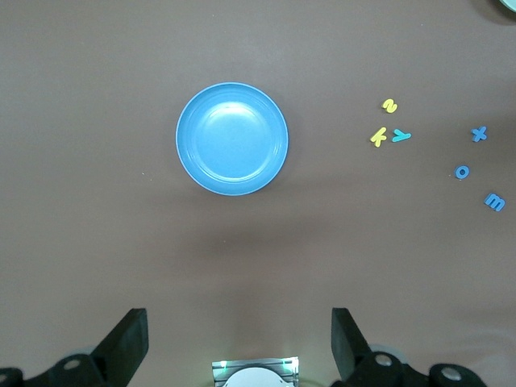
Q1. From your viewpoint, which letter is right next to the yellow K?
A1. The turquoise Y is right next to the yellow K, on its right.

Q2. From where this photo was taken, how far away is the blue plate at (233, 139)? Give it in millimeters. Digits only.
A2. 569

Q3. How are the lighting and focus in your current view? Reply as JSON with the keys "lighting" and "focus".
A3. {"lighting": "even indoor light with soft shadows and a bright reflection on the plate", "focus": "mostly sharp"}

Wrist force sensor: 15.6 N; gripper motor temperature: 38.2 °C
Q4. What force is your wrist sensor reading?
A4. 15.6 N

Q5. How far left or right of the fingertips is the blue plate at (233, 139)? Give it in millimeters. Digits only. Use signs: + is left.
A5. 40

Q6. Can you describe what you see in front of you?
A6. I'm looking down at a plain greyish-brown surface with a round blue plate on it. To the right are six small letter-shaped pieces in yellow, blue and turquoise, and a bit of a pale turquoise object shows in the top right corner. Dark gripper parts are visible along the bottom edge.

